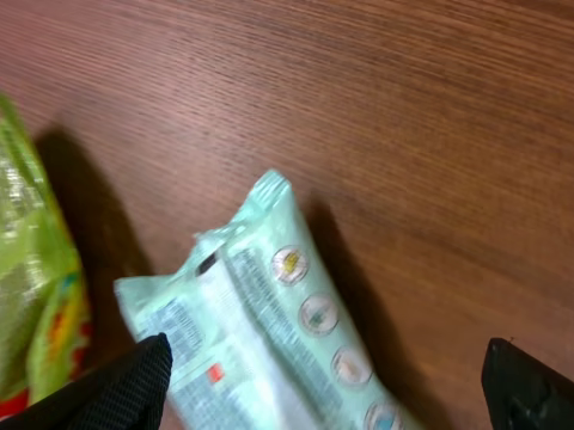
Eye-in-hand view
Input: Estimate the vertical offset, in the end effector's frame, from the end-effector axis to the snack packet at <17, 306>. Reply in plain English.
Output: In gripper coordinates, the vertical correction needed to align with the snack packet at <17, 306> is 0.029m down.
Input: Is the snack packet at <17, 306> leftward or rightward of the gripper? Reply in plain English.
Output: Compared with the jaws, the snack packet at <17, 306> is off to the left.
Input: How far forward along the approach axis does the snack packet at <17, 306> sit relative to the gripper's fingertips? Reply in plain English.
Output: The remaining forward travel before the fingers are even with the snack packet at <17, 306> is 0.055m.
